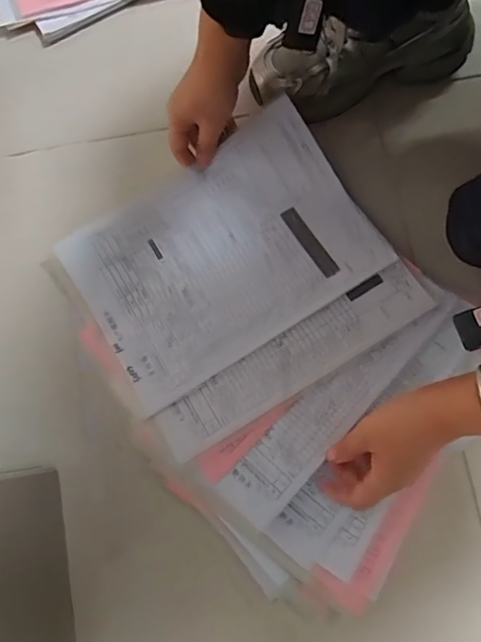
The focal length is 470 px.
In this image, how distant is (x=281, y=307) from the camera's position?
0.490 metres

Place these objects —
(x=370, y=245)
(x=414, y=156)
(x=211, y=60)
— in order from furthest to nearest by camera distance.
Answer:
1. (x=414, y=156)
2. (x=370, y=245)
3. (x=211, y=60)

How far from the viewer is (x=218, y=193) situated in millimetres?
529

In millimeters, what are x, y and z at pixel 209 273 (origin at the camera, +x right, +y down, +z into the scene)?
(-34, -51, 514)

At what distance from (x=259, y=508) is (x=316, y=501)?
0.058 metres

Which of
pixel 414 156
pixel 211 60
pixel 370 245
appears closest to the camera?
pixel 211 60

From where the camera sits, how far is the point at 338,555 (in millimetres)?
426

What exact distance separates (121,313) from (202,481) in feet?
0.633

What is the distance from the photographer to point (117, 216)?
512 mm

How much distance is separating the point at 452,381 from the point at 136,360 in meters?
0.296

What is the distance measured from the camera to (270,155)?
1.711 ft

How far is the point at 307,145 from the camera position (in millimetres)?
514

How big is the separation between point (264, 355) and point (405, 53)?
36.0cm

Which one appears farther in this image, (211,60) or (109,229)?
(109,229)

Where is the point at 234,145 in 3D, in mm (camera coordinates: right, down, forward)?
(-7, -189, 522)

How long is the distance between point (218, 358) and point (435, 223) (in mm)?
279

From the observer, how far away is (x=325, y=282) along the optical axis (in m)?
0.492

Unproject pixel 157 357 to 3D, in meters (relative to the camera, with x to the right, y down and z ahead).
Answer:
(-0.085, 0.037, 0.483)

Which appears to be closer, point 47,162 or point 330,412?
point 330,412

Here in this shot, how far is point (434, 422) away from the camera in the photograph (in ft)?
1.133

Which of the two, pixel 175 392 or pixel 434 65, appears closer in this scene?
pixel 175 392

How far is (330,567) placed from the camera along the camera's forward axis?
424mm

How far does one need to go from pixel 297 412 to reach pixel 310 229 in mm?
198
